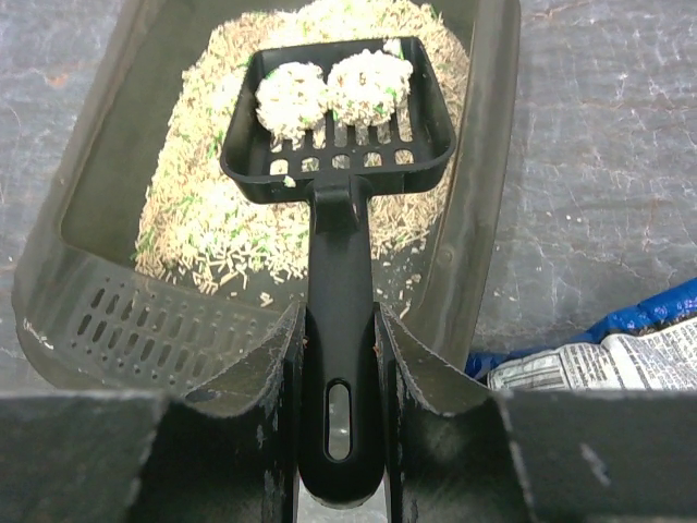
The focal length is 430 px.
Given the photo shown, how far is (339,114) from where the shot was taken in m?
0.220

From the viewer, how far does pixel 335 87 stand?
22.3cm

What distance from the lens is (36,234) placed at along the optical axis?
0.234 m

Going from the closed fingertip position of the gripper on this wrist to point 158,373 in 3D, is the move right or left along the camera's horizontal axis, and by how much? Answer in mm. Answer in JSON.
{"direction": "left", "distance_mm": 93}

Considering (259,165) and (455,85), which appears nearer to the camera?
(259,165)

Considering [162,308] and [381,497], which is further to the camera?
[381,497]

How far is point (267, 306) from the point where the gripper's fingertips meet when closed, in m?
0.153

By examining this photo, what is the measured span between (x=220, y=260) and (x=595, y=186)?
0.901 ft

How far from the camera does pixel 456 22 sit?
330mm

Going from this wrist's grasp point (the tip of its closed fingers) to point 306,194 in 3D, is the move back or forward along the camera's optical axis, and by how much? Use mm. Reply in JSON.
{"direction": "forward", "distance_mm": 23}

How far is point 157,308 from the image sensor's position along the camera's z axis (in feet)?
0.754

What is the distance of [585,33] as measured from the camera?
34.6 centimetres

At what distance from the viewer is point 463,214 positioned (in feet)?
0.707

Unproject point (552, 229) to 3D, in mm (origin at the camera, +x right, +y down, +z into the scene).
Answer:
(144, -23, 297)

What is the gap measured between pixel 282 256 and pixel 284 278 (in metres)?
0.016

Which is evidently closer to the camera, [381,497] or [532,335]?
[381,497]

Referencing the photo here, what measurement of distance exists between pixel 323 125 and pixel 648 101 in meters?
0.266

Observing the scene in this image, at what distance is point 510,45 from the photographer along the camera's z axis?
0.251m

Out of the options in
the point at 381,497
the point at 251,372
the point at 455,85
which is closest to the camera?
the point at 251,372

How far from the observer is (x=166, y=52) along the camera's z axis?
0.317 m

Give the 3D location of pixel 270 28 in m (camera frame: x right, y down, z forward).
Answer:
(-0.066, -0.202, 0.366)

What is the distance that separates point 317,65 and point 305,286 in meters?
0.139

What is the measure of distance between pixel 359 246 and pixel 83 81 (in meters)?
0.368

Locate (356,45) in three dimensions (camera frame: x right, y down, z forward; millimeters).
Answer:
(5, -118, 231)

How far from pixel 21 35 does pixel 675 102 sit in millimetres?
572

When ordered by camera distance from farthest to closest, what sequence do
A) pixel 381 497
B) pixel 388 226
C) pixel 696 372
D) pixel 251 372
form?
pixel 388 226 > pixel 381 497 > pixel 696 372 > pixel 251 372

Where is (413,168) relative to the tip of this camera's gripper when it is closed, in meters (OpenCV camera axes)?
(0.029, -0.055, 0.020)
